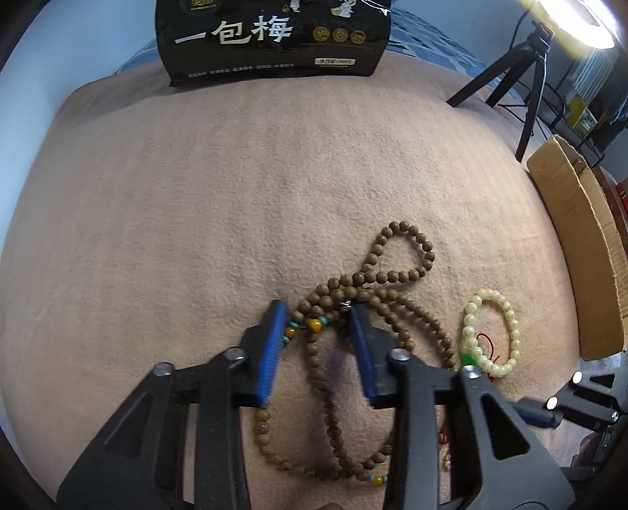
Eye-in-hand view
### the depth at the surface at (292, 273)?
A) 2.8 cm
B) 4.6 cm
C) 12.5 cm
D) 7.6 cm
C) 12.5 cm

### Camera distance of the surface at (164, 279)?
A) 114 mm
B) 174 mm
A) 114 mm

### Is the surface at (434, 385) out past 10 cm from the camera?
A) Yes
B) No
B) No

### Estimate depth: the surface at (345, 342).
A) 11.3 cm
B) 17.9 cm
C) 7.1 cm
A) 11.3 cm

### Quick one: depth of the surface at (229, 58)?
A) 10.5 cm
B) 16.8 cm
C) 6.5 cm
B) 16.8 cm

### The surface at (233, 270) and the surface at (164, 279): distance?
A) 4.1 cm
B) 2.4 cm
A) 4.1 cm

